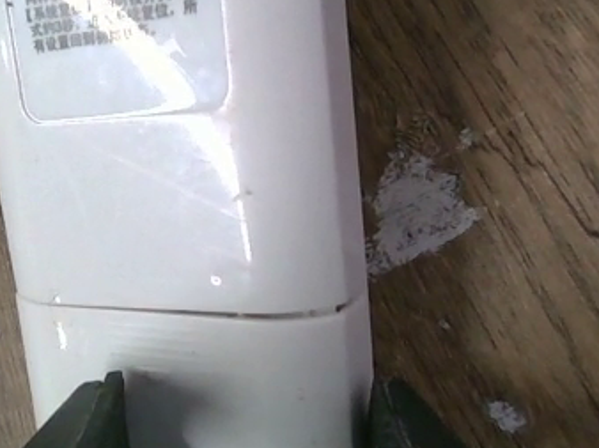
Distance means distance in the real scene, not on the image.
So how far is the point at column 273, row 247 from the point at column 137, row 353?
2.6 cm
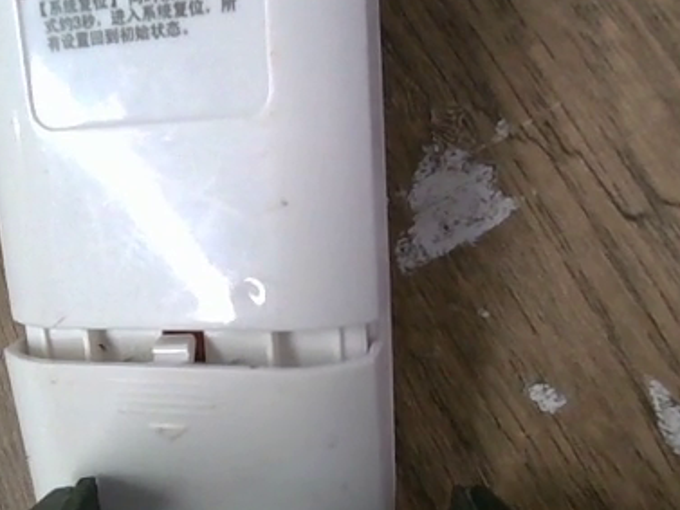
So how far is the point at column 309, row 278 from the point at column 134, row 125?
2.9 cm
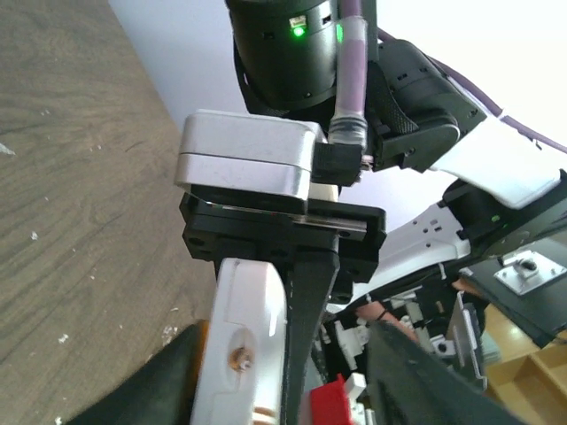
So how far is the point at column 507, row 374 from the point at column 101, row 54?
300.3 cm
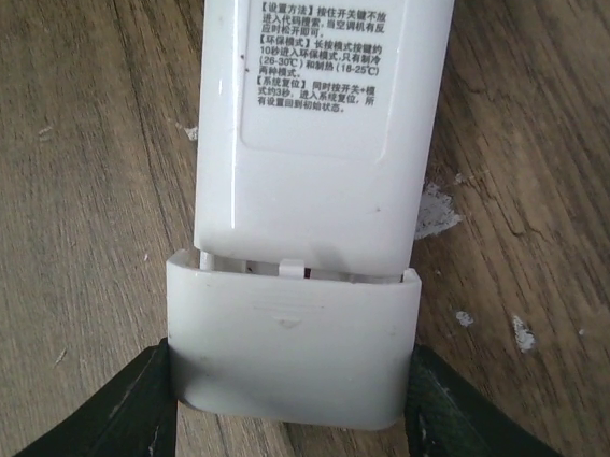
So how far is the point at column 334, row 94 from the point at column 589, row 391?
10.6 cm
